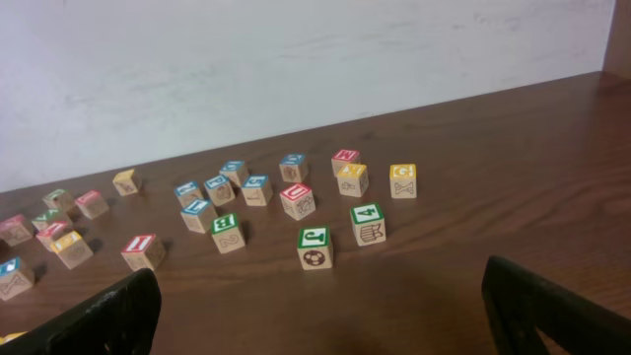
The blue-lettered cube @ (x=218, y=185) is located 37.2 cm from the end effector's fingertips.
The range from the camera to the yellow-faced cube @ (x=353, y=173) is 40.2 cm.
Lining my fingers up with the yellow-faced cube @ (x=353, y=173) takes a sideways move of 5.0 cm right.
